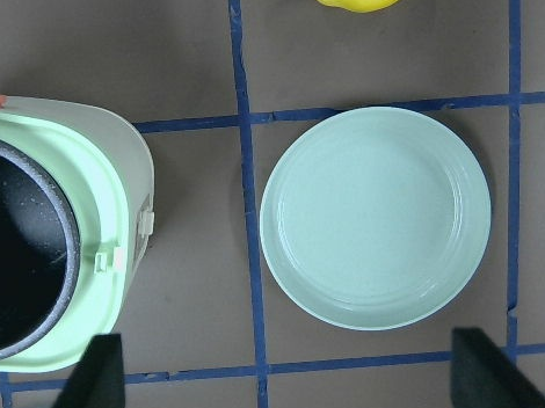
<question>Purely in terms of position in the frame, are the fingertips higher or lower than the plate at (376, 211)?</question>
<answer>lower</answer>
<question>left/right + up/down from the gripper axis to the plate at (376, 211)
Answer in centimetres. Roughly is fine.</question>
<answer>right 11 and down 3</answer>
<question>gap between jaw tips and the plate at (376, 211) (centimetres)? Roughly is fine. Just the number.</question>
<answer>34</answer>
